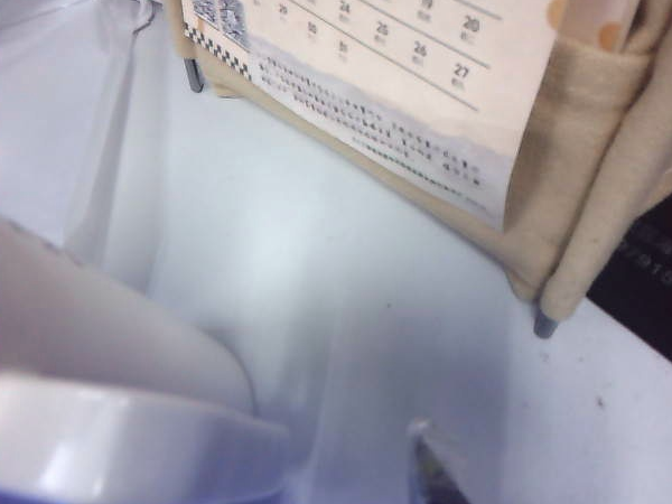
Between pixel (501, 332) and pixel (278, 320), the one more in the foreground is pixel (501, 332).
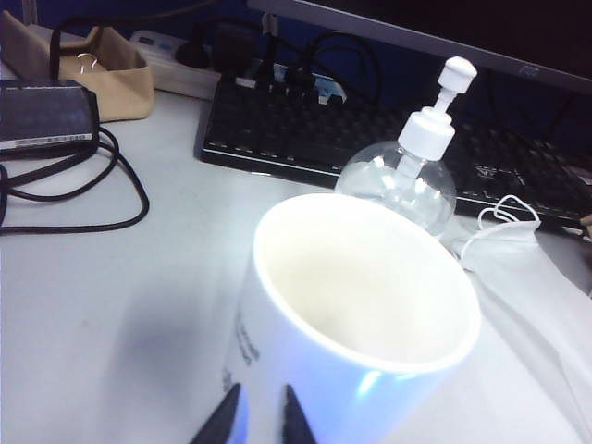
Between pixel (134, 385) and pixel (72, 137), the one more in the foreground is pixel (134, 385).
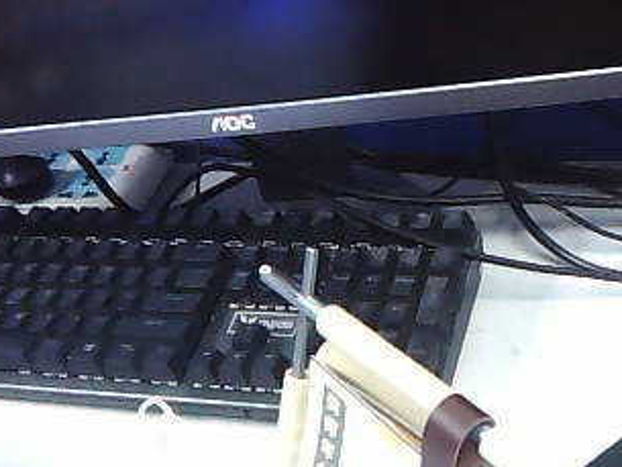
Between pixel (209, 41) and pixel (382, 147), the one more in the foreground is pixel (209, 41).
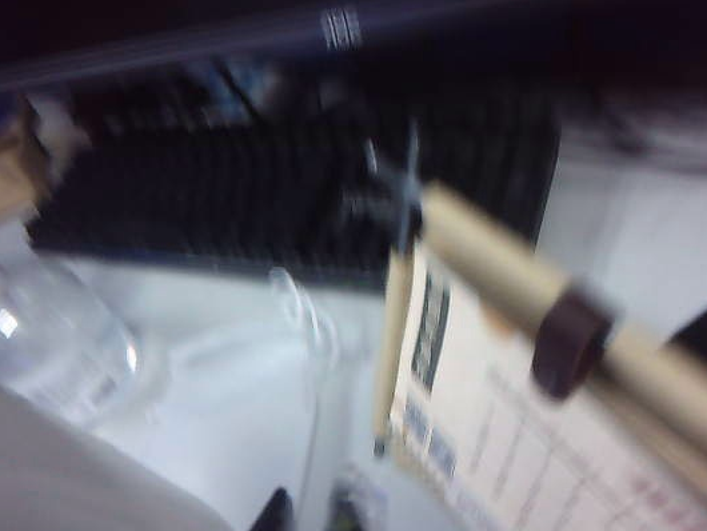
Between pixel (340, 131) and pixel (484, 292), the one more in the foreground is pixel (484, 292).
